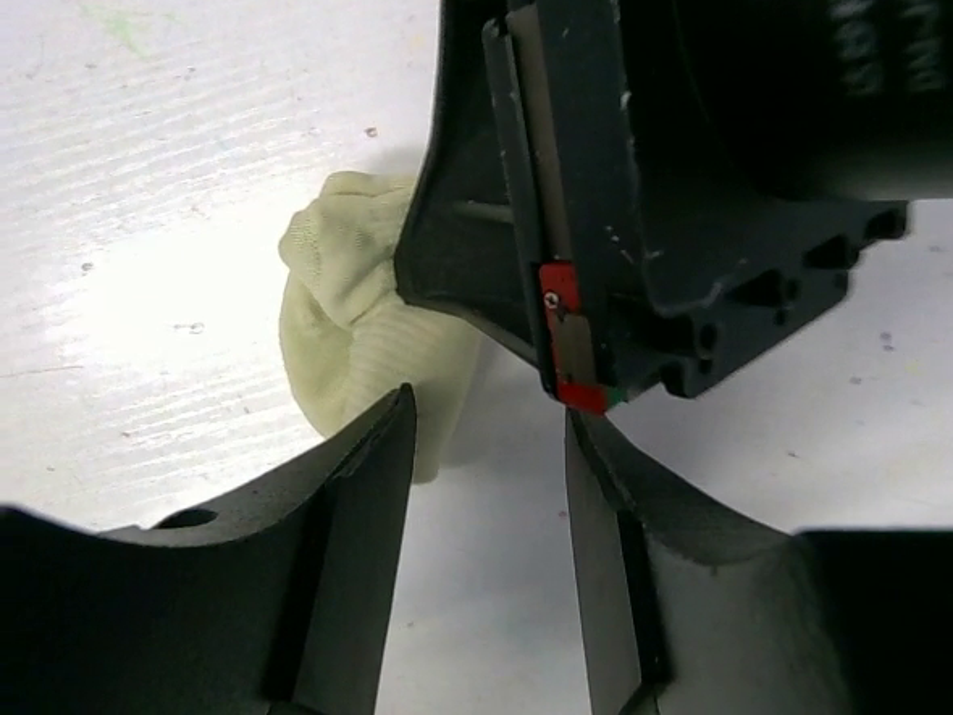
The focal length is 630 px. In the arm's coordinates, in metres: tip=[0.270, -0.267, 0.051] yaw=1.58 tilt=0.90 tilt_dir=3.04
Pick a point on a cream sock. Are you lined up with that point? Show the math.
Cream sock: pixel (343, 346)
Where the gripper would land if it went straight down: (477, 392)
Gap right in the image ~ -0.037 m
Gap up in the image ~ 0.013 m
Image right, in the arm's axes = (cos(yaw), sin(yaw)) = (cos(1.58), sin(1.58)) = (-0.009, 1.000)
Image up, in the arm's axes = (-sin(yaw), cos(yaw)) = (-1.000, -0.009)
Move = gap right * image right + gap up * image up = -0.037 * (-0.009, 1.000) + 0.013 * (-1.000, -0.009) = (-0.013, -0.037) m
Target = tip + move = (0.270, -0.267) + (-0.013, -0.037) = (0.257, -0.304) m
Distance to move = sqrt((-0.013)**2 + (-0.037)**2) = 0.039 m
Lined up (within 0.02 m)? 0.039 >= 0.02, so no
